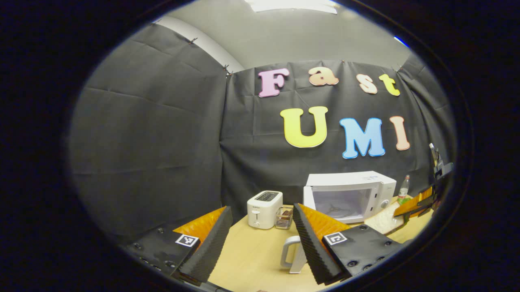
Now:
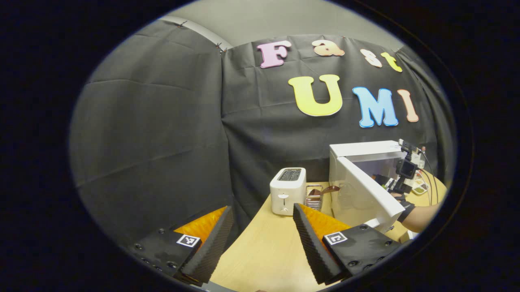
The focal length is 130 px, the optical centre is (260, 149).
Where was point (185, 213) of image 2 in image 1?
[176, 216]
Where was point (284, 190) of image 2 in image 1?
[258, 208]
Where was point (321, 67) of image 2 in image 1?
[313, 98]
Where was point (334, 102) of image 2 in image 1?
[319, 135]
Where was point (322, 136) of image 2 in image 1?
[305, 166]
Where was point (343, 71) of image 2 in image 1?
[333, 102]
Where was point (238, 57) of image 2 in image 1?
[241, 83]
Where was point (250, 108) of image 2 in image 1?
[245, 135]
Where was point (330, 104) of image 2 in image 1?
[314, 136]
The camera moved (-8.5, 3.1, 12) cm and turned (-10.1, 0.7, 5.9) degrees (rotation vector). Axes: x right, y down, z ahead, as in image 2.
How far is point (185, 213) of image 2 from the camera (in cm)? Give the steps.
Same point in image 1: (176, 216)
Lens distortion: too large to triangulate
Depth ≈ 50.0 cm
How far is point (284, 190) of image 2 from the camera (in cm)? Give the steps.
Same point in image 1: (258, 208)
Lens distortion: too large to triangulate
Depth ≈ 45.8 cm
